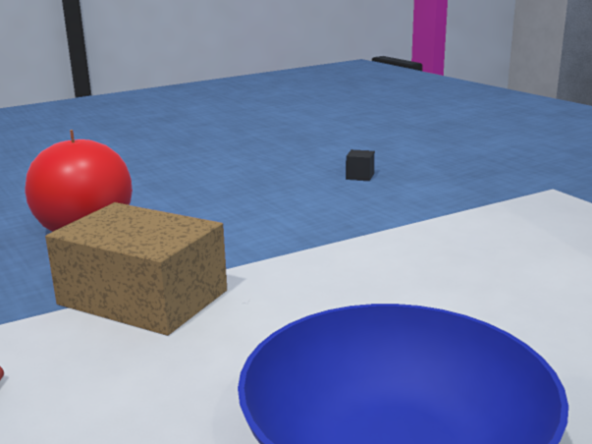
Looking at the block at (359, 165) and the box at (138, 266), the one further back is the block.
The box at (138, 266) lies at a distance from the block at (359, 165) of about 33 centimetres.
From the lens, the spot at pixel (206, 202) is about 66 centimetres away.
